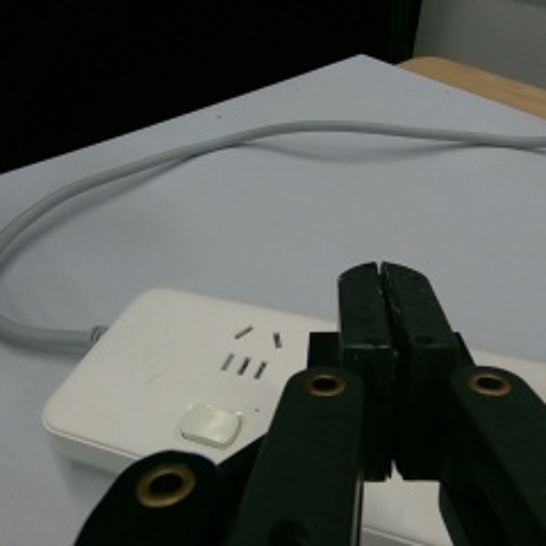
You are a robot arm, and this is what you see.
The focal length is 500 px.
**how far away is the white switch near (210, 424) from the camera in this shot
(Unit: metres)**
0.154 metres

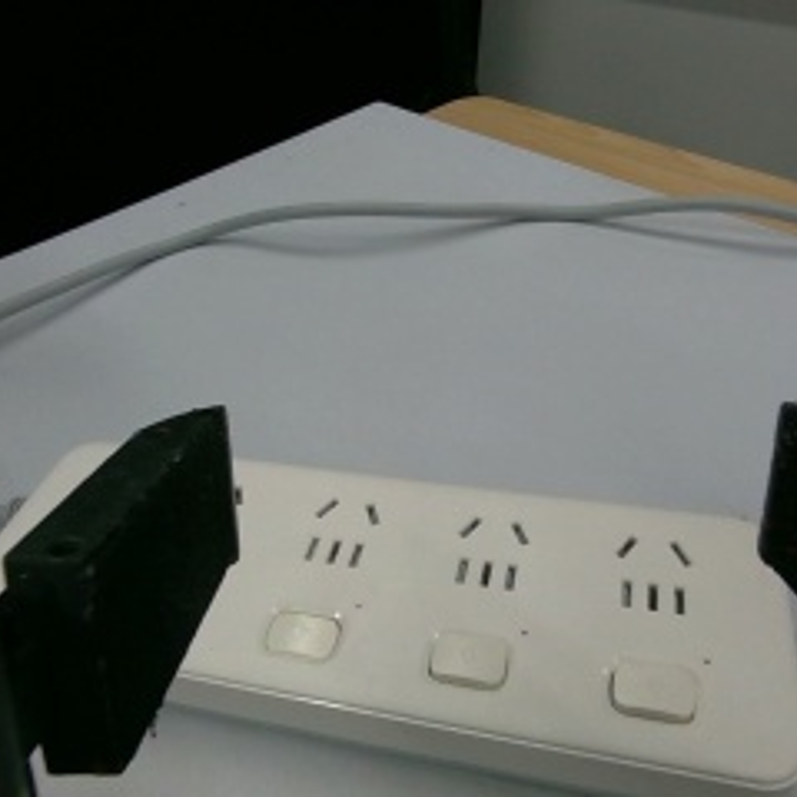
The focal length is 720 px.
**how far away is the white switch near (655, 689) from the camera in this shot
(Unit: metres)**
0.159 metres

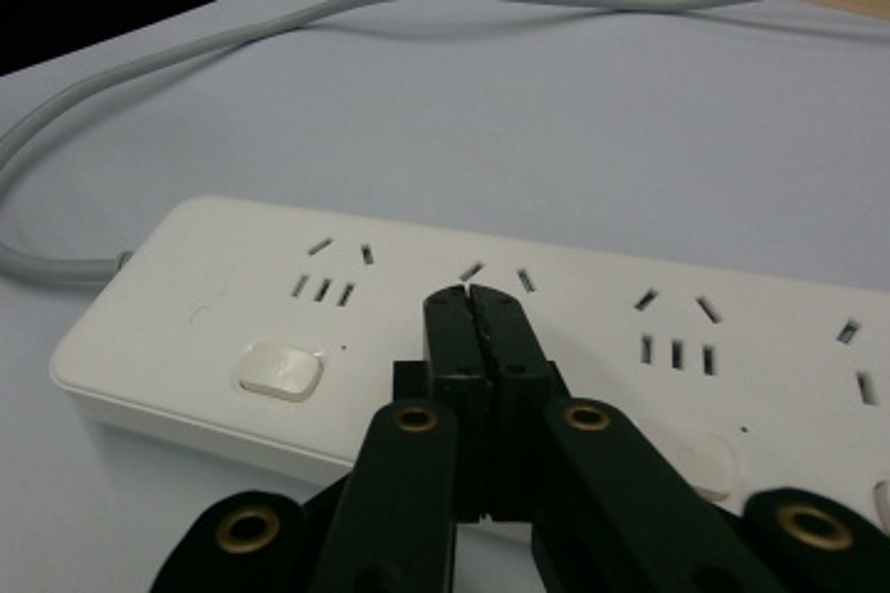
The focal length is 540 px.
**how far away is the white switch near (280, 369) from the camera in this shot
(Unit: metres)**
0.118 metres

